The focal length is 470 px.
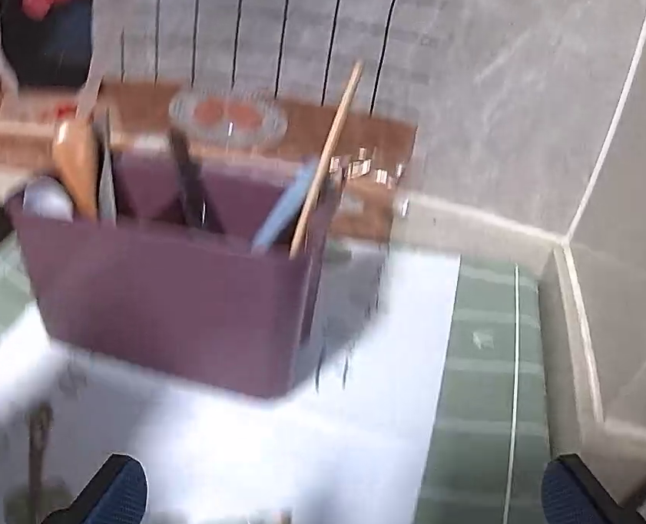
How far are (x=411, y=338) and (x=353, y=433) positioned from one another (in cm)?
9.0

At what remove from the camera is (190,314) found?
0.242 metres

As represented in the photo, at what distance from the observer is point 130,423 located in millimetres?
247

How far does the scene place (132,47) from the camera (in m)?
0.390

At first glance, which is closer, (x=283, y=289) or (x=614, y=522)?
(x=614, y=522)

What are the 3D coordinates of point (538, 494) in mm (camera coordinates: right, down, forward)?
(116, 122, 212)

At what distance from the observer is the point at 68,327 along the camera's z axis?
27.3cm

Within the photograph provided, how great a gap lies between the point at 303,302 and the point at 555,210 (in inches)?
9.71

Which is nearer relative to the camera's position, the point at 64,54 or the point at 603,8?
the point at 603,8

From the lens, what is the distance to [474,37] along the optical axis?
0.311 meters

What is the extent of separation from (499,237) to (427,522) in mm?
247

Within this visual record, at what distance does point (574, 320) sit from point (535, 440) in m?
0.095

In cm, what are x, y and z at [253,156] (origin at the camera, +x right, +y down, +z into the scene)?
(-6.2, -9.6, 41.6)

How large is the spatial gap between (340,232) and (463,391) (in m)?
0.188

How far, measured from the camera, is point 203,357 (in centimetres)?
25.8

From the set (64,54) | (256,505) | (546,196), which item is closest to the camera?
(256,505)

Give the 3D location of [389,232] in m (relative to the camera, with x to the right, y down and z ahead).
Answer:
(0.057, -0.026, 0.405)

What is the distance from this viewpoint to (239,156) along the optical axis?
41.8 centimetres

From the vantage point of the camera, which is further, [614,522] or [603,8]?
[603,8]

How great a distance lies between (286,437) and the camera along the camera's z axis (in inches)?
9.98

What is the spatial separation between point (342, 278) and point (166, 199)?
15.4 centimetres

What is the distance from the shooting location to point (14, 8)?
39.0 cm

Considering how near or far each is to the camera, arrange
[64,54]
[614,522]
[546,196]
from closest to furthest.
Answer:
[614,522] → [546,196] → [64,54]
